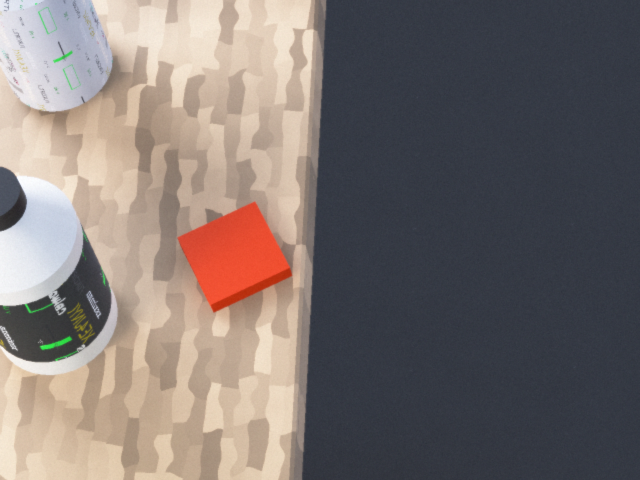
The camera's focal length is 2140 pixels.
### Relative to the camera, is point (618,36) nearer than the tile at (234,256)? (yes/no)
No

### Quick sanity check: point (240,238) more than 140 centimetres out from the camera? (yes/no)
No

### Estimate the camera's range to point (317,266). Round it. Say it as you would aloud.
Two hundred six centimetres

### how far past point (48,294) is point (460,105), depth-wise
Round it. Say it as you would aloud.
One hundred seven centimetres

